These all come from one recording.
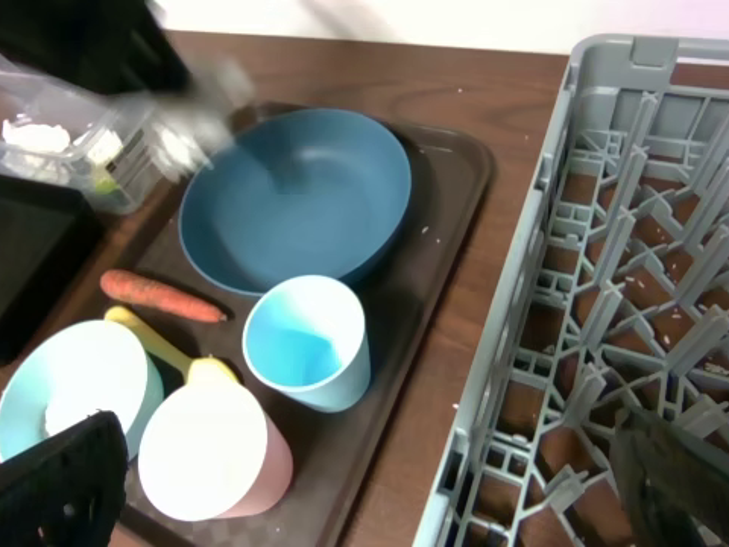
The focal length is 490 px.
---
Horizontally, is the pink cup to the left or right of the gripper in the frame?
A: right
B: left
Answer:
B
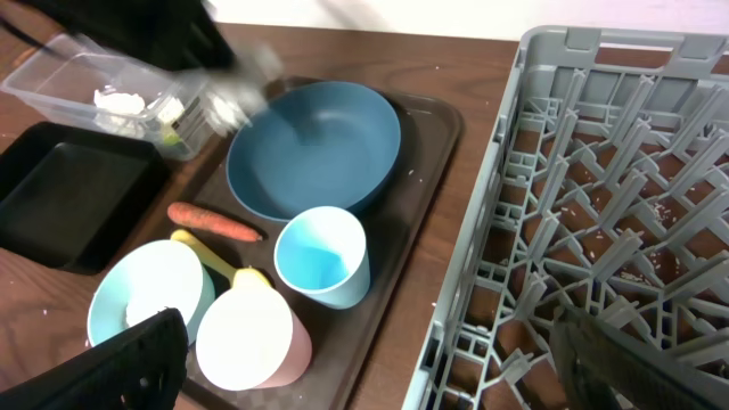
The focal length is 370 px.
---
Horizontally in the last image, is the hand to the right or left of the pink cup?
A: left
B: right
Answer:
B
